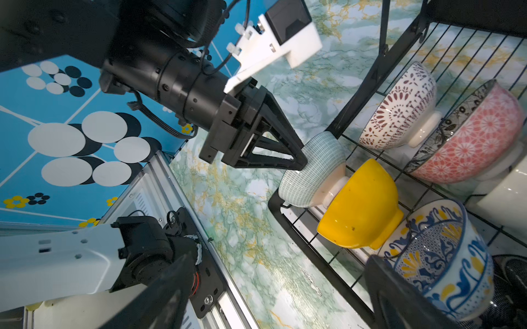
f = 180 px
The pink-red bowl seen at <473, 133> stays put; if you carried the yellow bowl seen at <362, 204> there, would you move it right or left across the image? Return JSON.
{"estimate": "right"}

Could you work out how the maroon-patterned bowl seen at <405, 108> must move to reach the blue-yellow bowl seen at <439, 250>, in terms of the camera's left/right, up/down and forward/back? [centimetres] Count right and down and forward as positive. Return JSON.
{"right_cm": 3.8, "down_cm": 14.6, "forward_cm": 0.1}

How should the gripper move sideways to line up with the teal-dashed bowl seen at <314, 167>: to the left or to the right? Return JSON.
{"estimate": "right"}

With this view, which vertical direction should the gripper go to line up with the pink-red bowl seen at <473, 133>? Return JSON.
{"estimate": "up"}

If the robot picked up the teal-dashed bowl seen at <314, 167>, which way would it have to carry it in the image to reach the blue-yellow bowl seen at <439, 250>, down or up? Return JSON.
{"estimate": "down"}

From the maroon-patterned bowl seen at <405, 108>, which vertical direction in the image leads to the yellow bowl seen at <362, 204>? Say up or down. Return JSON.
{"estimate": "down"}

